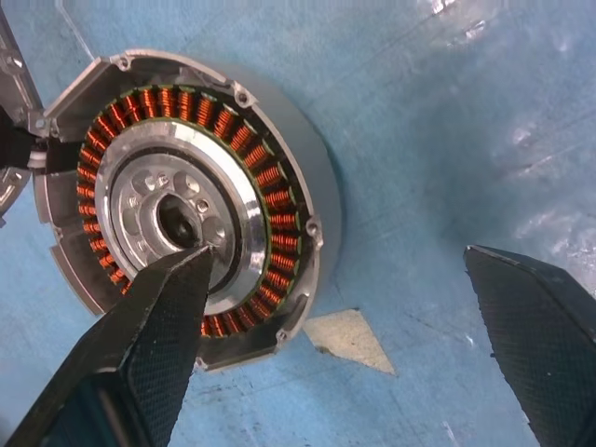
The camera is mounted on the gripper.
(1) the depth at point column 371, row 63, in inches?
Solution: 4.0
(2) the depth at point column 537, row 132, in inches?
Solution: 3.7
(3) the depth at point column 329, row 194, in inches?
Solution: 4.0
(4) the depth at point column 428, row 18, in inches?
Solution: 3.7
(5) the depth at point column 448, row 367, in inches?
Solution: 4.9
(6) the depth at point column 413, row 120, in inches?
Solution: 4.0
